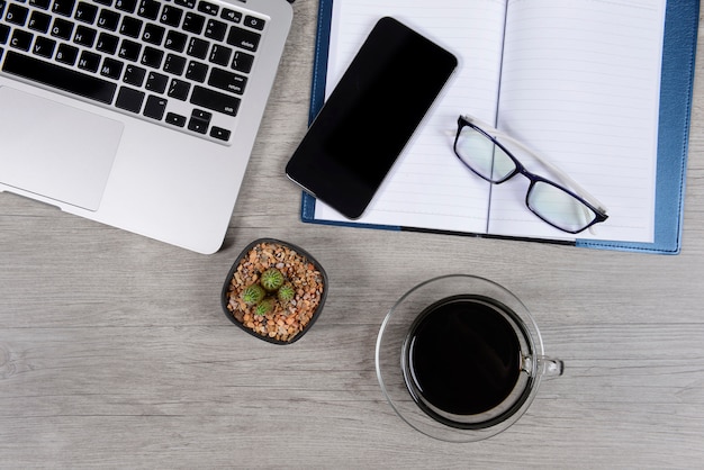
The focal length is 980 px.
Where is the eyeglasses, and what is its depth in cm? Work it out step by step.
Pixel: (540, 188)
Opposite edges: (457, 129), (596, 223)
Apparent size = √((596 - 457)² + (223 - 129)²) = 168 px
True size ≈ 13.5 cm
Depth = focal length × true size / apparent size = 980 × 13.5 / 168 = 78.8 cm
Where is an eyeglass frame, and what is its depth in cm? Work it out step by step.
Pixel: (529, 174)
Opposite edges: (458, 124), (603, 220)
Apparent size = √((603 - 458)² + (220 - 124)²) = 174 px
True size ≈ 13.8 cm
Depth = focal length × true size / apparent size = 980 × 13.8 / 174 = 77.7 cm
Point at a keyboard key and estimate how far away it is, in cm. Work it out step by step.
Pixel: (215, 100)
Opposite edges: (192, 93), (238, 107)
Apparent size = √((238 - 192)² + (107 - 93)²) = 48 px
True size ≈ 3.7 cm
Depth = focal length × true size / apparent size = 980 × 3.7 / 48 = 75.5 cm
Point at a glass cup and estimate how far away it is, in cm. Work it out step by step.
Pixel: (461, 358)
Opposite edges: (378, 340), (558, 376)
Apparent size = √((558 - 378)² + (376 - 340)²) = 184 px
True size ≈ 14.4 cm
Depth = focal length × true size / apparent size = 980 × 14.4 / 184 = 76.7 cm
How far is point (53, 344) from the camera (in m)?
0.790
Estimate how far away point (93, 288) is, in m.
0.792
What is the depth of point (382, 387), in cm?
77.3
